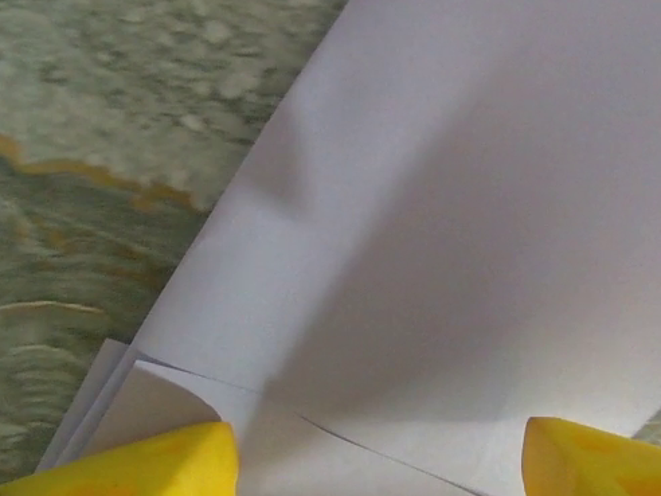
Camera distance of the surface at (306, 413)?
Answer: 0.097m
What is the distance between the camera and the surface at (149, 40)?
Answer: 0.076m
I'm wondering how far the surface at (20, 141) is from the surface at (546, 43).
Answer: 0.084m
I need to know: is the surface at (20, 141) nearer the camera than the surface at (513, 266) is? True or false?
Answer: True
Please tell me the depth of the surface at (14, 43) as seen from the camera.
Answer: 0.073m
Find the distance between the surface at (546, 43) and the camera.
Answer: 0.088m
